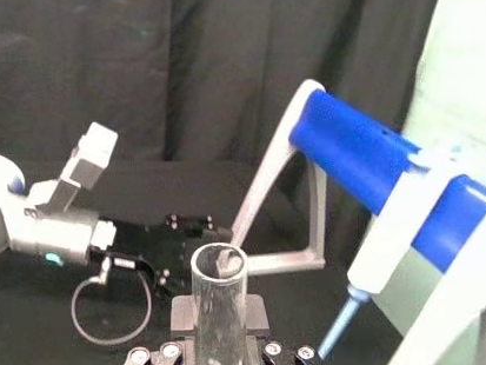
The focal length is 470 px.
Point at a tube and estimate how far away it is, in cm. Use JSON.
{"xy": [219, 264], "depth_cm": 16.2}
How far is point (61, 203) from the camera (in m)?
0.435
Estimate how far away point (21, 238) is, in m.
0.468
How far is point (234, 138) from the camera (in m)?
0.989
